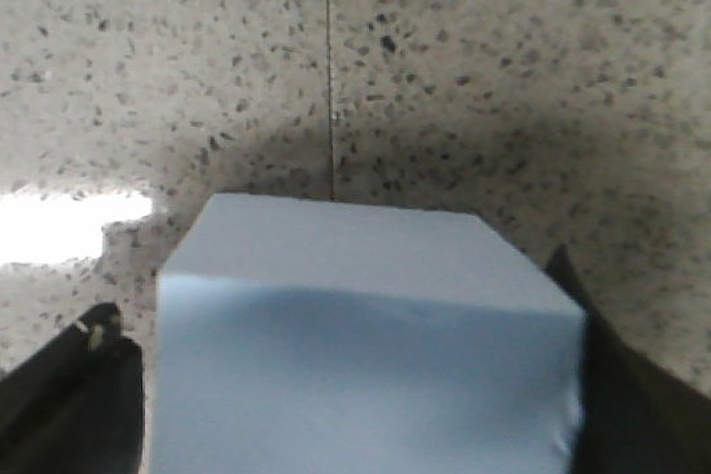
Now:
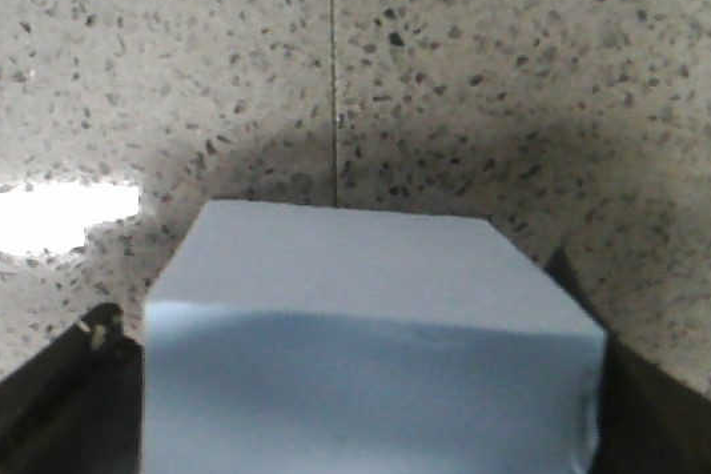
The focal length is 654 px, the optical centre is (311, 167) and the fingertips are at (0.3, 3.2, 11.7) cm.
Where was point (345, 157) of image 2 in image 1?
[341, 153]
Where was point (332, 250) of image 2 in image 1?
[327, 234]
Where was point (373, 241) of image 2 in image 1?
[366, 228]
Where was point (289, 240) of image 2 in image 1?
[288, 225]
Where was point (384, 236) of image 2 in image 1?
[377, 224]
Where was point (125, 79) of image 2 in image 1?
[135, 79]
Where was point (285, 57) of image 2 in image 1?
[284, 59]
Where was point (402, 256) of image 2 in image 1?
[393, 240]
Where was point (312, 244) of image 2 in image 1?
[309, 229]
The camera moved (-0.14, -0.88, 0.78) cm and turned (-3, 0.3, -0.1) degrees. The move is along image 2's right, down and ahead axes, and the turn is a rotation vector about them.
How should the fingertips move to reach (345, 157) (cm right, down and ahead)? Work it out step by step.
Same point in image 1: (341, 153)
Lens distortion: small
Corrected for the turn = (341, 153) rotated by (3, -0.3, 0.1) degrees = (338, 119)
Disparity in y = 119 - 157 = -38 px
Pixels from centre = 119 - 167 = -48 px
Depth = (focal length * move down - pixels from centre * move ahead) / disparity = (654 * (-0.88) - (-48) * 0.78) / (-38) = (-575.52 - (-37.44)) / (-38) = -538.08 / (-38) = 14.2 cm
Right of the camera = (x - centre x) * depth / focal length = (345 - 311) * 14.2 / 654 = 0.7 cm
Down from the camera = (y - centre y) * depth / focal length = (157 - 167) * 14.2 / 654 = -0.2 cm
From the fingertips = (right, down, depth) - fingertips = (0.7, -0.2, 14.2) - (0.3, 3.2, 11.7) = (0.4, -3.4, 2.5) cm
Would the fingertips close on that exact spot? no
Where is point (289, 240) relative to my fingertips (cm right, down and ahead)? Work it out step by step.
Same point in image 1: (288, 225)
Lens distortion: small
Corrected for the turn = (288, 225) rotated by (3, -0.3, 0.1) degrees = (285, 191)
Disparity in y = 191 - 240 = -49 px
Pixels from centre = 191 - 167 = 24 px
Depth = (focal length * move down - pixels from centre * move ahead) / disparity = (654 * (-0.88) - 24 * 0.78) / (-49) = (-575.52 - 18.72) / (-49) = -594.24 / (-49) = 12.1 cm
Right of the camera = (x - centre x) * depth / focal length = (289 - 311) * 12.1 / 654 = -0.4 cm
Down from the camera = (y - centre y) * depth / focal length = (240 - 167) * 12.1 / 654 = 1.4 cm
From the fingertips = (right, down, depth) - fingertips = (-0.4, 1.4, 12.1) - (0.3, 3.2, 11.7) = (-0.7, -1.8, 0.4) cm
Would the fingertips close on that exact spot? maybe
